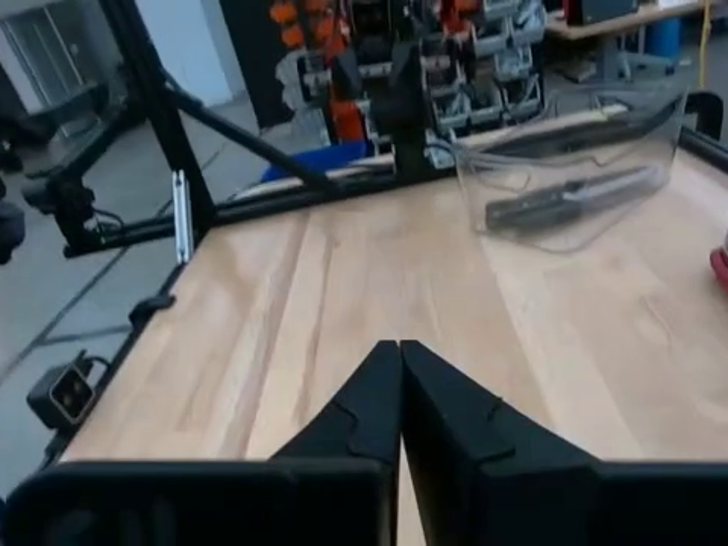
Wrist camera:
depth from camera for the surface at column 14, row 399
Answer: From the viewpoint of this photo, the surface at column 14, row 399 is 1.973 metres away.
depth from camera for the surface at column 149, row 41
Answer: From the viewpoint of this photo, the surface at column 149, row 41 is 0.702 metres away.
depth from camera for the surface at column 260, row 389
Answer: From the viewpoint of this photo, the surface at column 260, row 389 is 0.455 metres away.
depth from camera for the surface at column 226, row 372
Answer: From the viewpoint of this photo, the surface at column 226, row 372 is 0.488 metres away.
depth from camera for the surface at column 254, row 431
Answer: From the viewpoint of this photo, the surface at column 254, row 431 is 0.411 metres away.
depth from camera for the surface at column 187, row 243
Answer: From the viewpoint of this photo, the surface at column 187, row 243 is 0.753 metres away.
